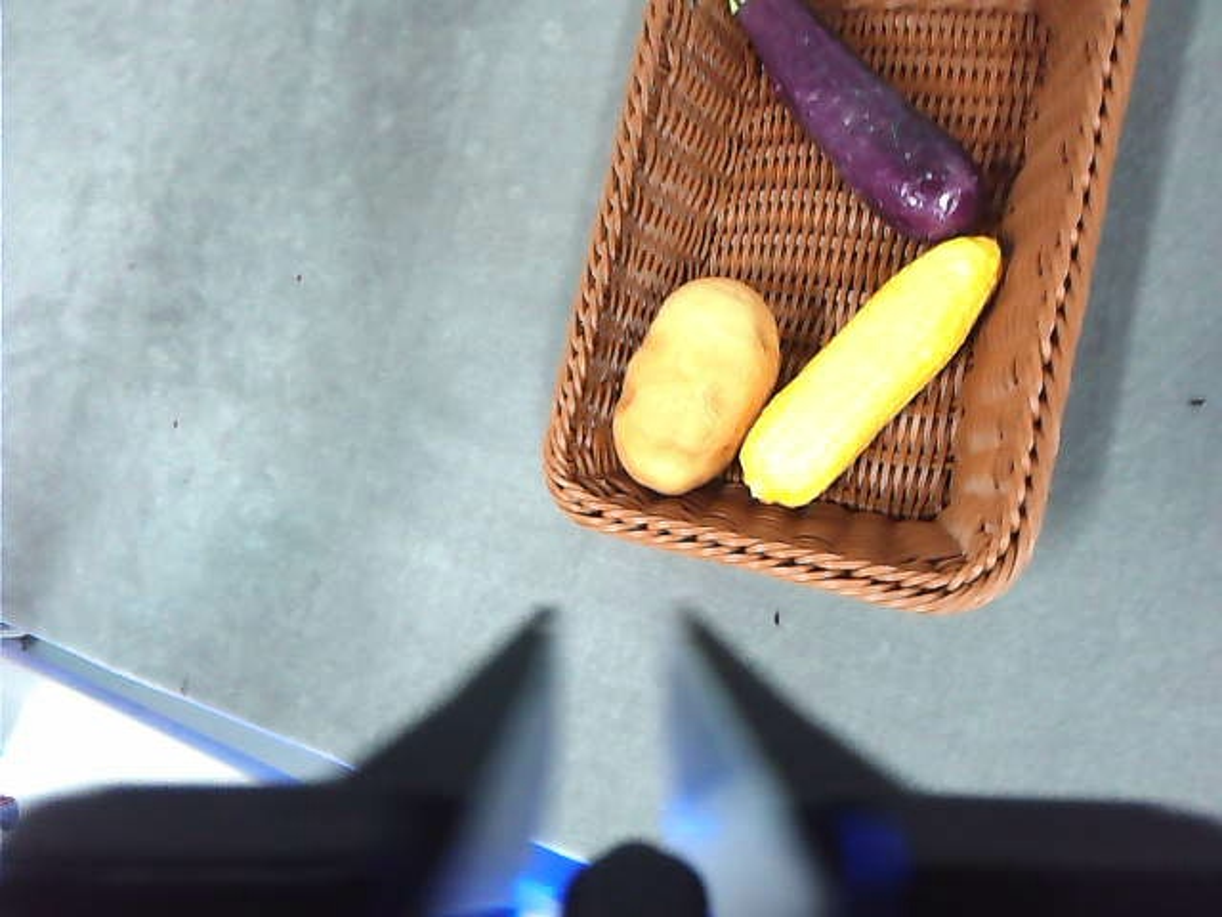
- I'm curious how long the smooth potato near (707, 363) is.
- The maximum extent of the smooth potato near (707, 363) is roughly 0.091 m.
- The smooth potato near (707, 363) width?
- Measured across, the smooth potato near (707, 363) comes to 0.054 m.
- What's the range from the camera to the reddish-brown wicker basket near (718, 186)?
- The depth of the reddish-brown wicker basket near (718, 186) is 0.409 m.
